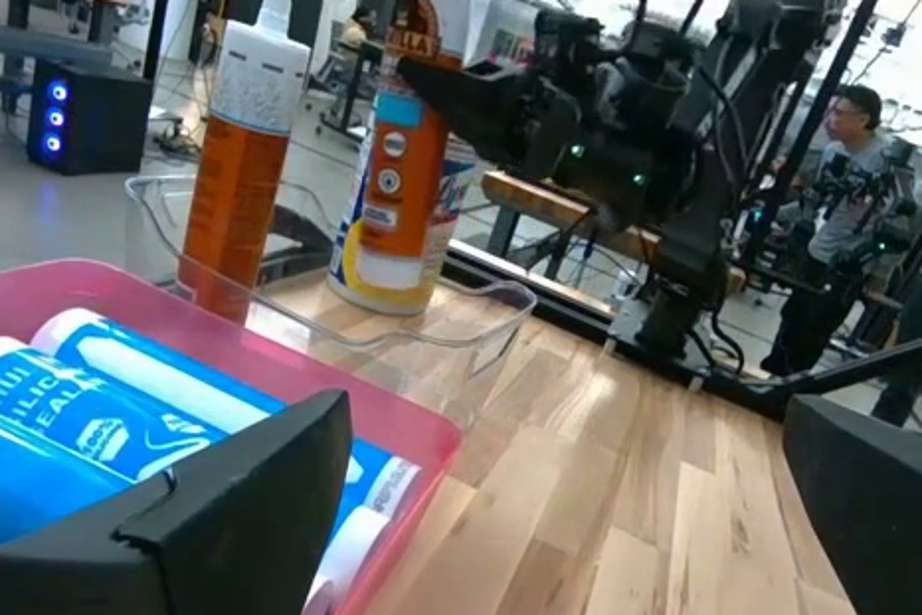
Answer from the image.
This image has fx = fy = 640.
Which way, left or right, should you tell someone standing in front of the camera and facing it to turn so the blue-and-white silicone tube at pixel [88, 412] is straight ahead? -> Right
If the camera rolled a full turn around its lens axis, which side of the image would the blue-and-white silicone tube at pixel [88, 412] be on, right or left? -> Left
